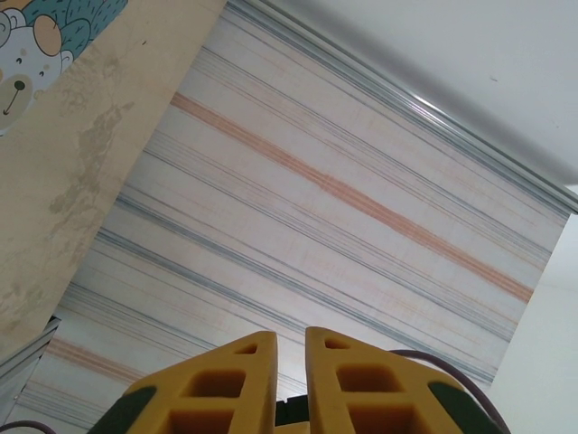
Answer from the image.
Prompt: camera to the surface at column 414, row 118 distance pls
I need it in cm.
Response: Approximately 79.7 cm.

Prompt: Taking the surface at column 130, row 355 as the reference, how far behind it is the surface at column 409, row 305 in depth? I need it in cm.
Response: About 12.1 cm.

Prompt: I want to know how far the surface at column 229, row 39 is from the camera. I need it in cm.
Response: The depth is 70.9 cm.

Prompt: Please verify whether the lens is less than 110 cm from the surface at column 316, row 51.
Response: Yep.

